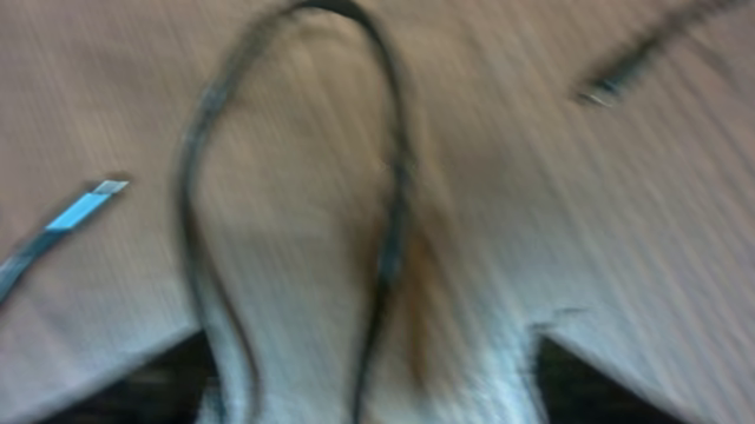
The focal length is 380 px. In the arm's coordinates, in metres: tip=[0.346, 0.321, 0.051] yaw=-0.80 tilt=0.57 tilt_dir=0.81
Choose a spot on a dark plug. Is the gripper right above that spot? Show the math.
Dark plug: pixel (608, 86)
Spot straight below the gripper: (378, 313)
Offset right in the image ≈ 0.093 m
Offset up in the image ≈ 0.092 m
Image right, in the arm's axes = (cos(yaw), sin(yaw)) = (cos(-0.80), sin(-0.80)) = (0.697, -0.717)
Image up, in the arm's axes = (-sin(yaw), cos(yaw)) = (0.717, 0.697)
Move = offset right · image right + offset up · image up = 0.093 · (0.697, -0.717) + 0.092 · (0.717, 0.697) = (0.131, -0.003) m
Target = tip + move = (0.346, 0.321) + (0.131, -0.003) = (0.477, 0.318) m
Distance to move = √(0.131² + (-0.003)²) = 0.131 m
Lined up (within 0.02 m)? 0.131 ≥ 0.02, so no
